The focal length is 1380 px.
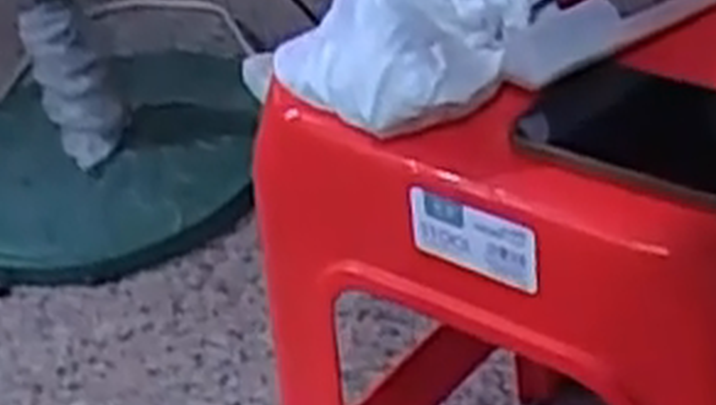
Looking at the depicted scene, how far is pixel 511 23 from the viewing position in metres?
0.640

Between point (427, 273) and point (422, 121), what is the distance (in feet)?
0.255

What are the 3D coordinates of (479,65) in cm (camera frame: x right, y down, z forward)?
(5.6, -6.3, 63.1)

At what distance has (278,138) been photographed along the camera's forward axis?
0.702 metres

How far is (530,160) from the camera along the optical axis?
1.973 feet

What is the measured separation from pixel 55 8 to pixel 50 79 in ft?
0.290

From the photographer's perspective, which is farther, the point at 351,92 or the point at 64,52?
the point at 64,52

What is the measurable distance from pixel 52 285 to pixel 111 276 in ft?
0.196

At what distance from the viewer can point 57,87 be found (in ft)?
4.729

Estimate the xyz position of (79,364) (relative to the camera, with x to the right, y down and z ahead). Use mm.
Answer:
(-257, 150, 1295)

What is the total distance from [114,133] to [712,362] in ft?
3.190

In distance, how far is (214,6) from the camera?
5.710ft

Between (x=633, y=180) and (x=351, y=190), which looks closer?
(x=633, y=180)

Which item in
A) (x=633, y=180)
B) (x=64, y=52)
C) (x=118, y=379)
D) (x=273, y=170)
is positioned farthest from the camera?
(x=64, y=52)

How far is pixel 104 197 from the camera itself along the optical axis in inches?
54.48

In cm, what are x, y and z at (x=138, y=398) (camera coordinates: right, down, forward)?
(-19.5, 17.5, 124.1)

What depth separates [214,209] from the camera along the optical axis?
137.9cm

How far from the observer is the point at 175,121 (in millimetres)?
1520

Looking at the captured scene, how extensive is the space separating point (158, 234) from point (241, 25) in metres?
0.409

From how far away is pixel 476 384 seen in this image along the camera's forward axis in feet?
3.825

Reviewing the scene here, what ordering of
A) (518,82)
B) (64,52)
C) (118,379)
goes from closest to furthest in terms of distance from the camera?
(518,82)
(118,379)
(64,52)

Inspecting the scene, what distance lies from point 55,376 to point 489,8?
77.4 centimetres
